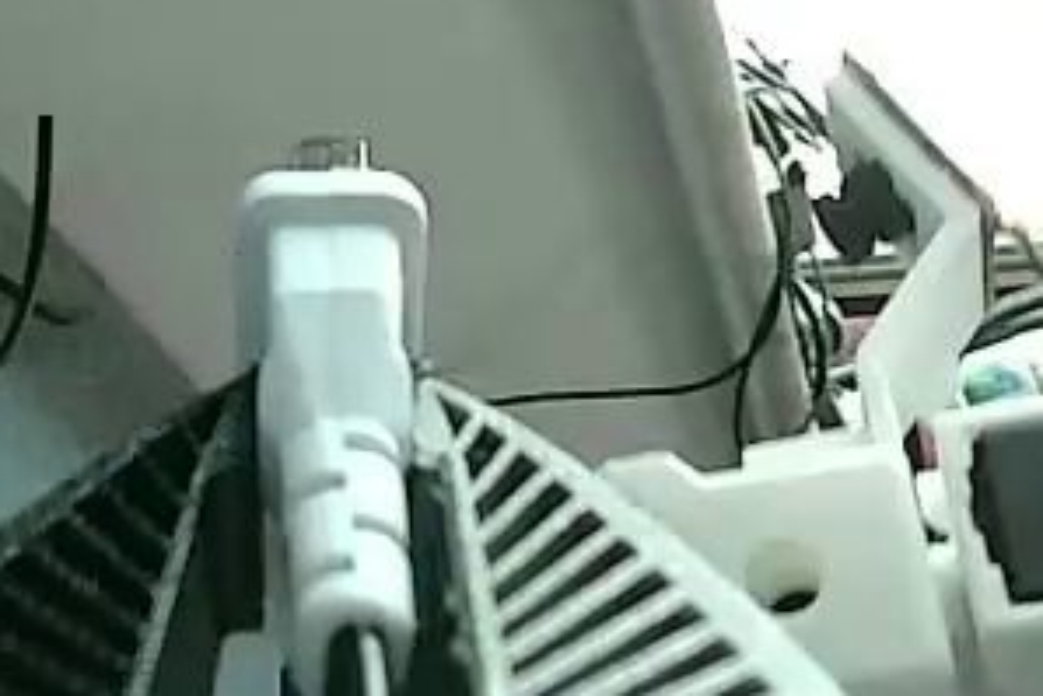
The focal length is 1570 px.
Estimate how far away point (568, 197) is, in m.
0.672
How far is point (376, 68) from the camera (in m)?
0.579
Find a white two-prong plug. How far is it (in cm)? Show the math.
Position in the image: (323, 375)
Edges: (261, 434), (411, 439)
Apparent size = √((411 − 261)² + (439 − 434)²) = 150 px
Real size ≈ 1.2 cm
Depth = focal length × real size ÷ apparent size = 1570 × 1.2 ÷ 150 = 12.6 cm
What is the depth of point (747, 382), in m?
0.800
